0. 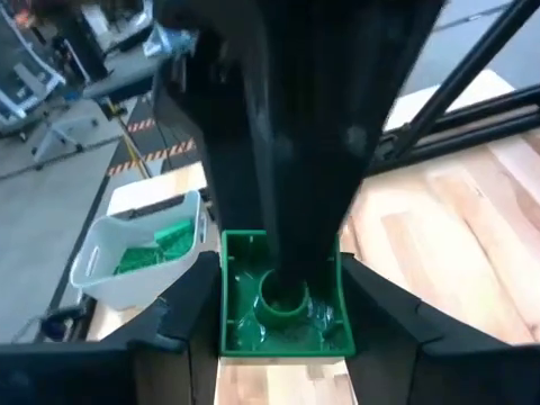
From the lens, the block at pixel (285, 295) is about 0.095 m away.
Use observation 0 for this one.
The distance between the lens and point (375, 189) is 0.550 m.
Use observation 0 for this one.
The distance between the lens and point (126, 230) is 0.592 m.
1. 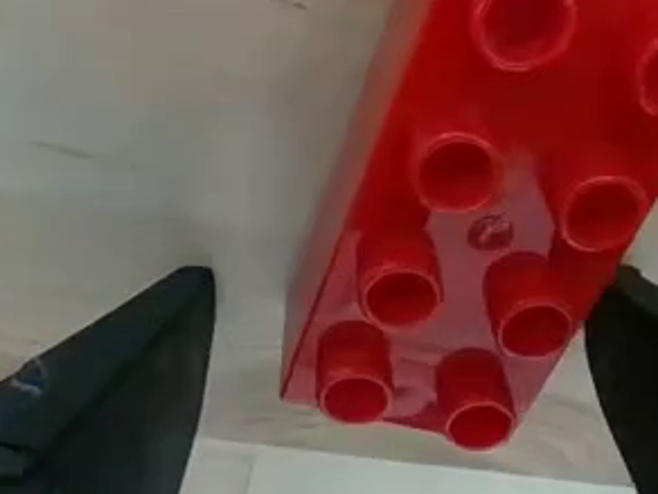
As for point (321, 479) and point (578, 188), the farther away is point (321, 479).
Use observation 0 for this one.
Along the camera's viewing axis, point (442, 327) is 0.065 m out.
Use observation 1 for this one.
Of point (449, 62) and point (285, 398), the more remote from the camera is point (285, 398).
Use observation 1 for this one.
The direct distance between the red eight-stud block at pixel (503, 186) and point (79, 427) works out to 0.048 m.
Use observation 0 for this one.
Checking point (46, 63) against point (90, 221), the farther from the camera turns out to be point (46, 63).
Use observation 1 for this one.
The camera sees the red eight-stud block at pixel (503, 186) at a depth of 0.078 m.
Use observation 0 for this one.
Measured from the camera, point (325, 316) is 0.095 m away.
